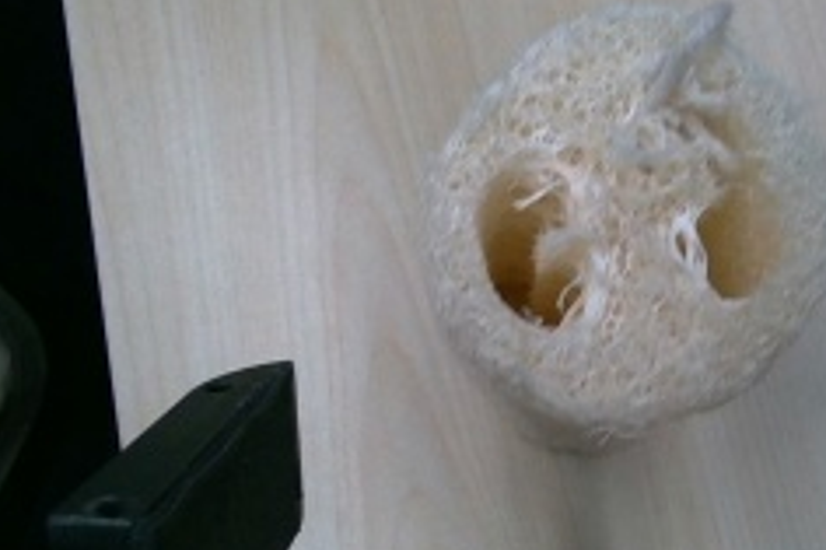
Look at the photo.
Measure the width of the loofah from the image. -> Maybe 57 millimetres.
From this vantage point, how far off is the loofah? -> The depth is 106 millimetres.
